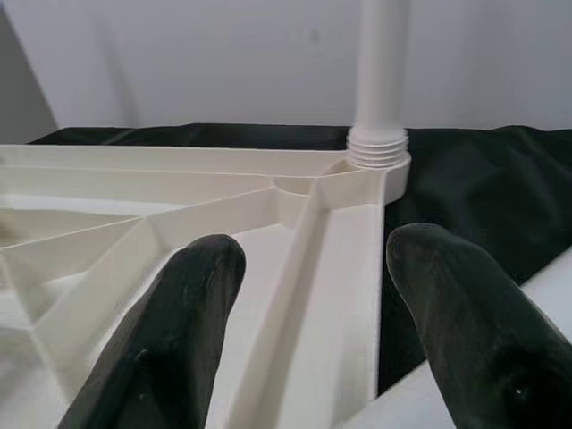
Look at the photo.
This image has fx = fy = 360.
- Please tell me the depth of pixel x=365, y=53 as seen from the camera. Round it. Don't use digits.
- Twenty-eight centimetres
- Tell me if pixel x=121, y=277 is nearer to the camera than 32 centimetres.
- Yes
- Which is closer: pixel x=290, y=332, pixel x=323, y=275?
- Pixel x=290, y=332
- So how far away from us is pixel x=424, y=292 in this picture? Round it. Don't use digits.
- Eight centimetres
